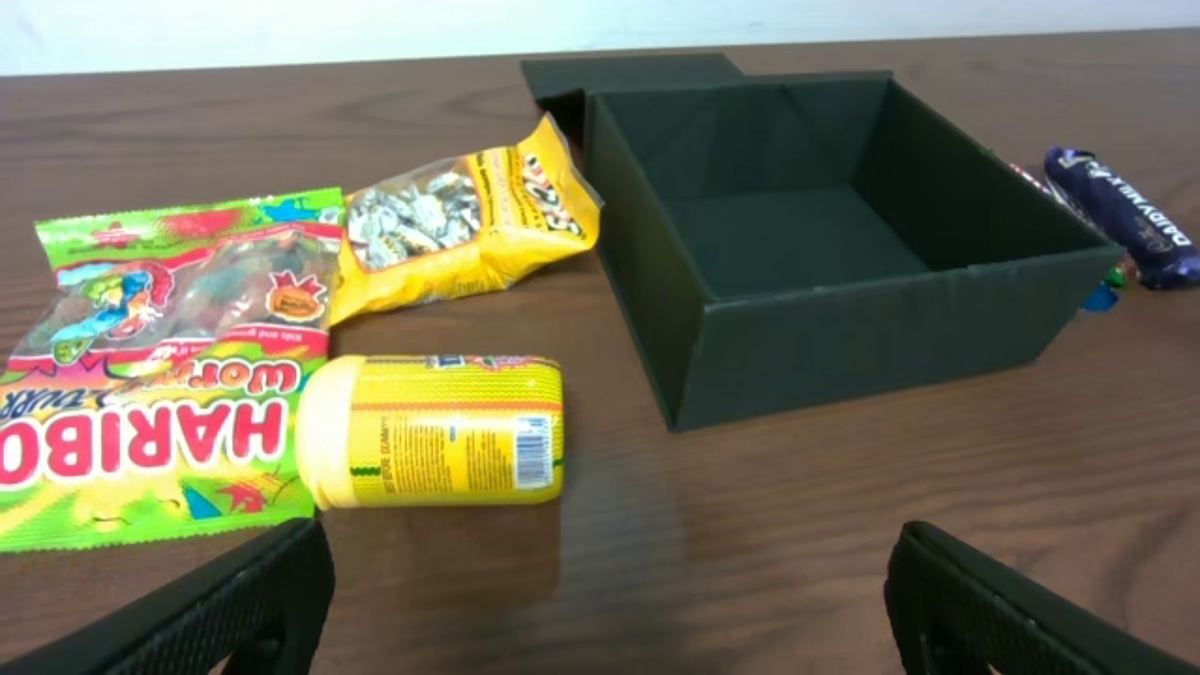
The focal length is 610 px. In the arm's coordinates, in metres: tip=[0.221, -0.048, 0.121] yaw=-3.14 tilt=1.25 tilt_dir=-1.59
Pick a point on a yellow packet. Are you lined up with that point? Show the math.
Yellow packet: pixel (490, 214)
Going straight down, the gripper lands: below the picture
Offset right in the picture ≈ -0.056 m
Offset up in the picture ≈ 0.231 m
Picture right, in the arm's axes = (cos(yaw), sin(yaw)) = (cos(-3.14), sin(-3.14)) = (-1.000, -0.002)
Picture up, in the arm's axes = (-sin(yaw), cos(yaw)) = (0.002, -1.000)
Move = offset right · picture right + offset up · picture up = -0.056 · (-1.000, -0.002) + 0.231 · (0.002, -1.000) = (0.056, -0.231) m
New position = tip + move = (0.221, -0.048) + (0.056, -0.231) = (0.277, -0.279) m
Distance to move = √(0.056² + (-0.231)²) = 0.238 m
Lined up (within 0.02 m)? 0.238 ≥ 0.02, so no
